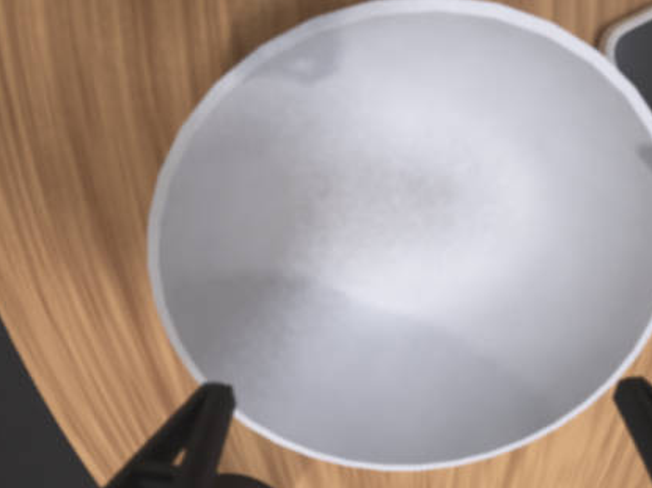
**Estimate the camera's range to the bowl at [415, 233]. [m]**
It's 0.163m away.

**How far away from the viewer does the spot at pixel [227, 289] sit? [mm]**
Estimated at 150mm.

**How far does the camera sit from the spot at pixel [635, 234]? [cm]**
I'd estimate 12.3cm.

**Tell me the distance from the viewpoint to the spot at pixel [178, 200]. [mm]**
Maybe 119mm.

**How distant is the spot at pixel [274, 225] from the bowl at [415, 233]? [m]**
Around 0.046m.

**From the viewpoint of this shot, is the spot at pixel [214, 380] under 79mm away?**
No

